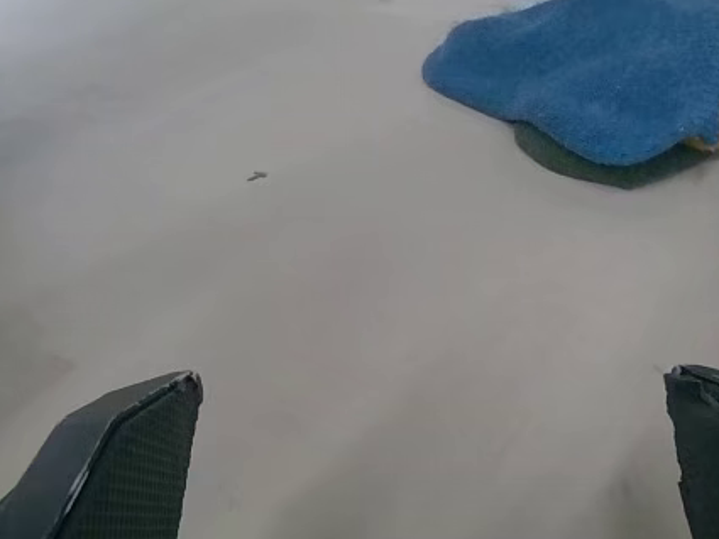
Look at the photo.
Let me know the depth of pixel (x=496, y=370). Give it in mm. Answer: 172mm
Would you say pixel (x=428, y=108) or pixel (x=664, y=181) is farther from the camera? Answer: pixel (x=428, y=108)
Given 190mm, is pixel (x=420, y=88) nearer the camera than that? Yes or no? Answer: no
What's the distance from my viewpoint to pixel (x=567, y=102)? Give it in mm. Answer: 255mm
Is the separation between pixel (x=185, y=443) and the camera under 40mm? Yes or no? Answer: no
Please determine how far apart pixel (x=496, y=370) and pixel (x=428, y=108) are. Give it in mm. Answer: 167mm
